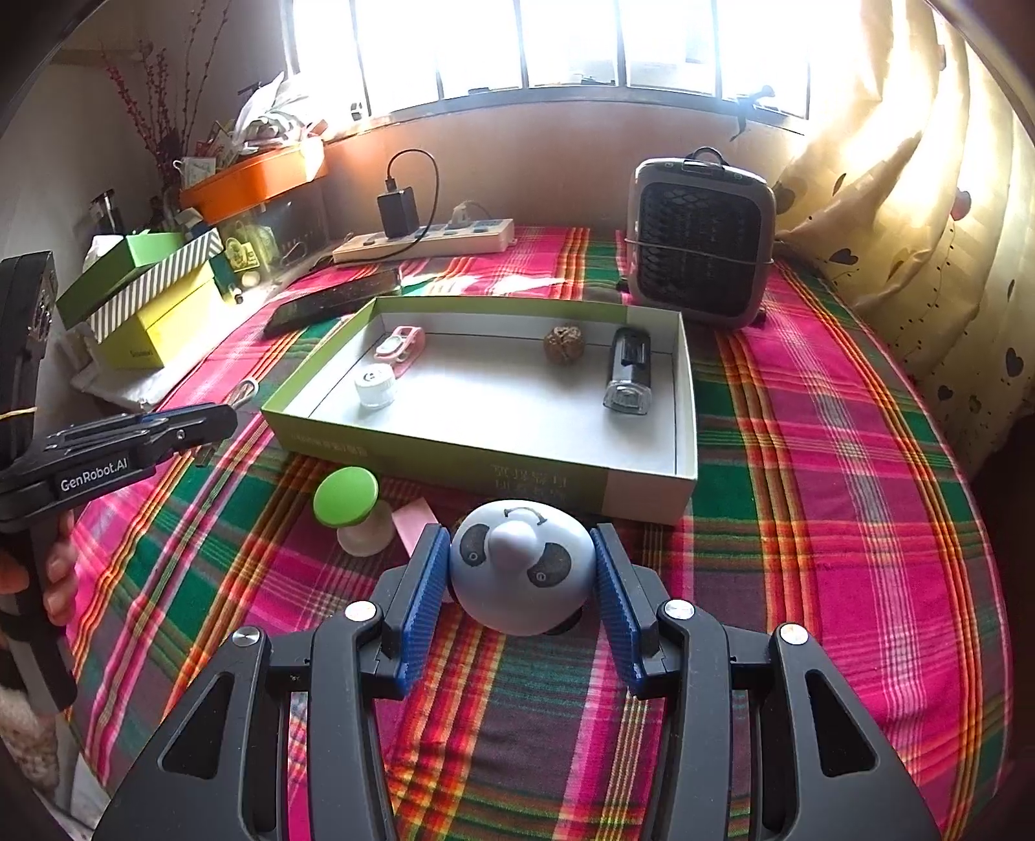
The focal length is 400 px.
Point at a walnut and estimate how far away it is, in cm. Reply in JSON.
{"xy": [566, 345], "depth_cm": 25.0}
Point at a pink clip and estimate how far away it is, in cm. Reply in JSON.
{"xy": [404, 345], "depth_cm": 27.2}
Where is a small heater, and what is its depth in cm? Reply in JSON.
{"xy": [702, 220], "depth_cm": 23.7}
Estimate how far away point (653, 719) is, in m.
0.115
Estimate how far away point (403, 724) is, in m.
0.121
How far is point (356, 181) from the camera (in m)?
0.568
